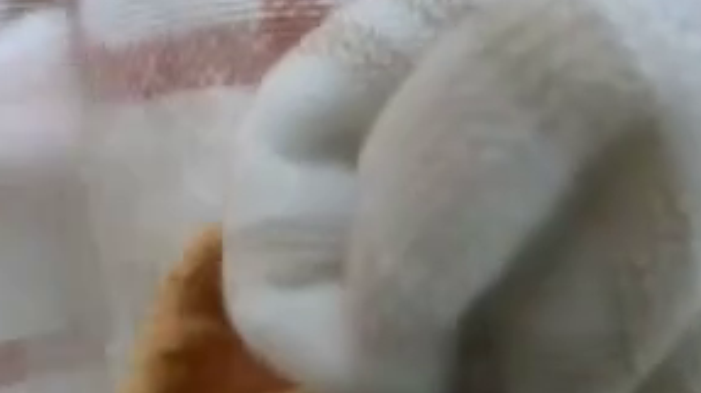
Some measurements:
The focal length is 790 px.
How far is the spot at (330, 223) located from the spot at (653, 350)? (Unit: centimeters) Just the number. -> 3
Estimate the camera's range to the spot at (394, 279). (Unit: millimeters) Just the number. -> 70
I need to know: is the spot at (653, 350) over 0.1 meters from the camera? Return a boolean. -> false
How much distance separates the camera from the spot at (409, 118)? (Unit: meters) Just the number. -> 0.07
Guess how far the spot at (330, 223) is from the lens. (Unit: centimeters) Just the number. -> 8
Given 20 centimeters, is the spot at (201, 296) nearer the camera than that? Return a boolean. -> true
